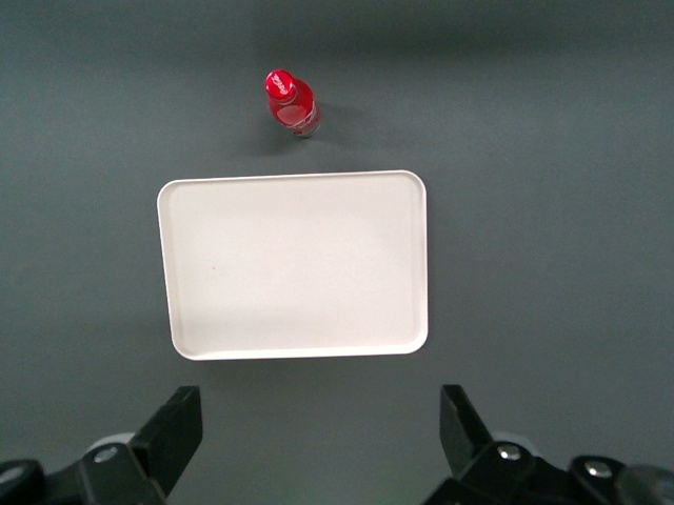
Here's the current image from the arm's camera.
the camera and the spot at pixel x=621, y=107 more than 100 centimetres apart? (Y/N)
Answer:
N
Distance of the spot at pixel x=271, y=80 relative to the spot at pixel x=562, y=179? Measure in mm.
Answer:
429
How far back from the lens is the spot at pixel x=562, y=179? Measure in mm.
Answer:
573
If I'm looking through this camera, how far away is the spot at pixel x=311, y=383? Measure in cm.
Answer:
61.8
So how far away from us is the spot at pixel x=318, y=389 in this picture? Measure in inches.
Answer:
24.4
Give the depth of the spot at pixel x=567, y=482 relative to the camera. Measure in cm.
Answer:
9.0
